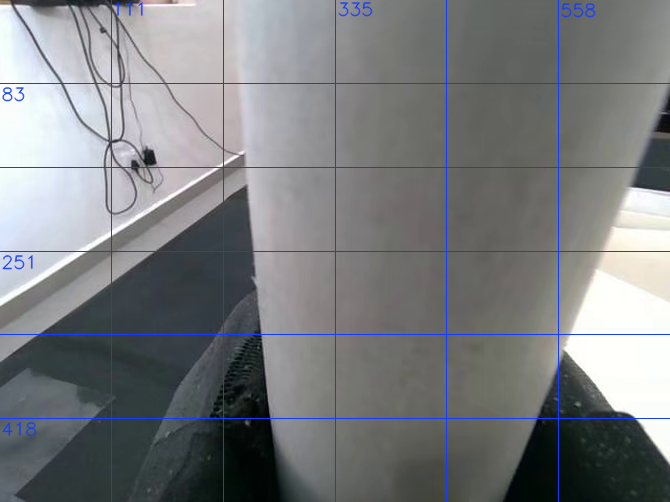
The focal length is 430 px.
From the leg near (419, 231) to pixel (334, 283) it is 0.011 m.
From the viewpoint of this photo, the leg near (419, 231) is 0.042 m away.
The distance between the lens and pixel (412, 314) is 0.047 m.
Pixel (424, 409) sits 0.054 m from the camera.
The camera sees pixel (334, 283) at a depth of 0.047 m.
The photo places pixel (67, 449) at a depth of 0.170 m.
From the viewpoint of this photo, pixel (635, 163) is 0.044 m away.
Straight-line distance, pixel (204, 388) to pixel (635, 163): 0.062 m.
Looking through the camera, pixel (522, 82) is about 0.036 m away.
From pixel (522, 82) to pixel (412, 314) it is 0.025 m.
